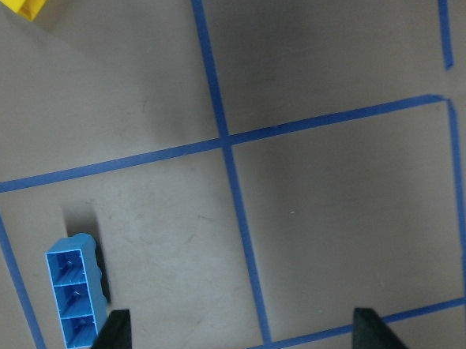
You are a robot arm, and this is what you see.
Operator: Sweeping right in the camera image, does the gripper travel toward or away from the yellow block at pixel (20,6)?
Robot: away from
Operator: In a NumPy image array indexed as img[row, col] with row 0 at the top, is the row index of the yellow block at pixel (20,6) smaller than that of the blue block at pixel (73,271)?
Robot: yes
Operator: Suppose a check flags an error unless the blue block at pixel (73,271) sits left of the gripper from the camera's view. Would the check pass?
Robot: yes
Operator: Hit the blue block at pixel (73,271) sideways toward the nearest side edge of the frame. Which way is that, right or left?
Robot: left
